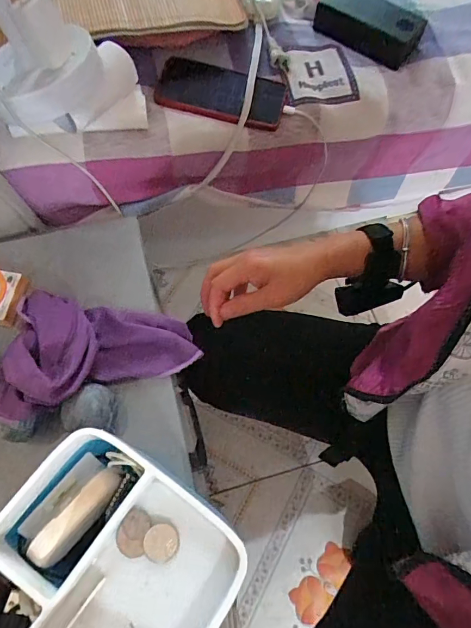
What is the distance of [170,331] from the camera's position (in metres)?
0.46

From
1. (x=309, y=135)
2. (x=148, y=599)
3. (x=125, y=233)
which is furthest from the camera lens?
(x=309, y=135)

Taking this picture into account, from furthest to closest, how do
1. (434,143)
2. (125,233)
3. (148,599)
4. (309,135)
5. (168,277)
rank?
(168,277), (434,143), (309,135), (125,233), (148,599)

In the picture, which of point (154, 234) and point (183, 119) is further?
point (154, 234)

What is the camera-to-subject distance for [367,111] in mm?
579

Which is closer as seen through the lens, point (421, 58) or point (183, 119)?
point (183, 119)

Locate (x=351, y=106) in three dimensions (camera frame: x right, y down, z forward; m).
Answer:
(0.157, -0.280, 0.576)

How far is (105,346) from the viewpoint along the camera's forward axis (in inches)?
17.33

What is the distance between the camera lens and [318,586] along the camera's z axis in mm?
751

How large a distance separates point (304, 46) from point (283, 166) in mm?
167

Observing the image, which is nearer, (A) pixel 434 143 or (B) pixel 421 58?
(B) pixel 421 58

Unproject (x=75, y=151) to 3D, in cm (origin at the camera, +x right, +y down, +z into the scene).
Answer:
(-19.3, -19.7, 51.6)

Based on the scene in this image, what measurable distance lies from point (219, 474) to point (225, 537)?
0.56 m

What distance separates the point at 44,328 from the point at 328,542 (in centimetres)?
65.0

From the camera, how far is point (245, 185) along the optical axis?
2.090 ft

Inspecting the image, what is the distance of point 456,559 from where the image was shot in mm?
293

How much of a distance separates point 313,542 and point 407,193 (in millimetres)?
652

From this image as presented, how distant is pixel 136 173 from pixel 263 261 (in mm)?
229

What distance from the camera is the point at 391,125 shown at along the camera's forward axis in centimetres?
59.5

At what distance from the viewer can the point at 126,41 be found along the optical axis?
1.791 ft

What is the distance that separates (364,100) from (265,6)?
7.87 inches

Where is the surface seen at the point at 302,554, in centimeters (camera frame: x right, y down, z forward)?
(12.0, 43.4, 77.1)

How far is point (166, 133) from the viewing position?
527 millimetres
